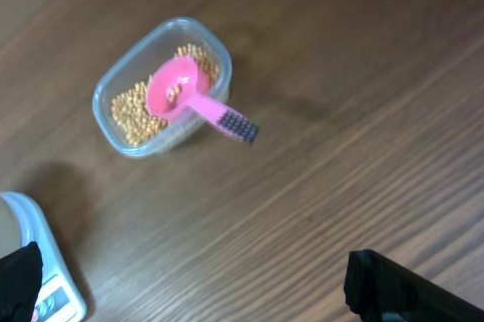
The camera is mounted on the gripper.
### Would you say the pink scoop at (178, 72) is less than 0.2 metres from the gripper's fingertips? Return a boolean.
false

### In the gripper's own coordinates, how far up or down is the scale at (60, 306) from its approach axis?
0.267 metres down

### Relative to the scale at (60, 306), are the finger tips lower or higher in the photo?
higher

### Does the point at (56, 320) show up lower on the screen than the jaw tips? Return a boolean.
true

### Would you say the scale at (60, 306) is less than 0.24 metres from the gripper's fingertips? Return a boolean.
false

